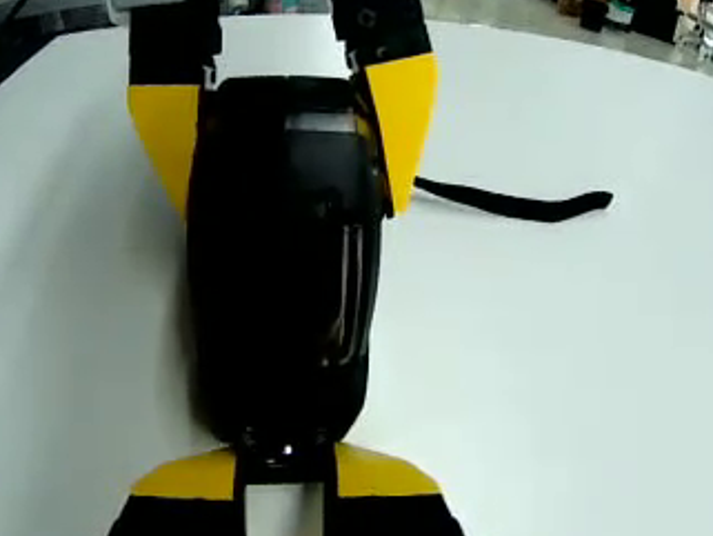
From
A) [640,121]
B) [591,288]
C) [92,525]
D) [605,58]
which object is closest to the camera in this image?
[92,525]

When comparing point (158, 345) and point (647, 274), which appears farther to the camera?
point (647, 274)

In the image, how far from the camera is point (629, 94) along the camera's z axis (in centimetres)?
36.6

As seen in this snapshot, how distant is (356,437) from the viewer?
13.5 cm

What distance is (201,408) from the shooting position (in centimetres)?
13.6

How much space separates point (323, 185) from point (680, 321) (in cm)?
18.3

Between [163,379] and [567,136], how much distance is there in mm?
276

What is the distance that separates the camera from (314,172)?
0.306 ft

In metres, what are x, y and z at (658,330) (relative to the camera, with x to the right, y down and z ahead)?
(0.132, 0.029, 0.173)

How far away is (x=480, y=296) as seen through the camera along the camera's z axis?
0.18 m

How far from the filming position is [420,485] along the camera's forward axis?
0.09 meters

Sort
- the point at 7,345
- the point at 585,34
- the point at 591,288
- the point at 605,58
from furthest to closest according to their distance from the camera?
the point at 585,34 > the point at 605,58 > the point at 591,288 > the point at 7,345

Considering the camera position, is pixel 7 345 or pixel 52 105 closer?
pixel 7 345

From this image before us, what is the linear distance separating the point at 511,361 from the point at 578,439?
0.04 m

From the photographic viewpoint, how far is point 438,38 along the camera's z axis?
0.40 meters

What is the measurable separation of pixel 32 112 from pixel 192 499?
0.31 m

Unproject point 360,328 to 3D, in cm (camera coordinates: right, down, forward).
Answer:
(0.1, 1.3, 10.5)

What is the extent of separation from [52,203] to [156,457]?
14.5 cm

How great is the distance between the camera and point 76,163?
0.22 metres

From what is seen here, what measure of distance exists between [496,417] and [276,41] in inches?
13.54

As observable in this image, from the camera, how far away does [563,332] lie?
170 millimetres

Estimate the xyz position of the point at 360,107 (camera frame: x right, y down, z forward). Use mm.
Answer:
(2, -40, 112)

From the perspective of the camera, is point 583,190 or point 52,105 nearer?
point 583,190
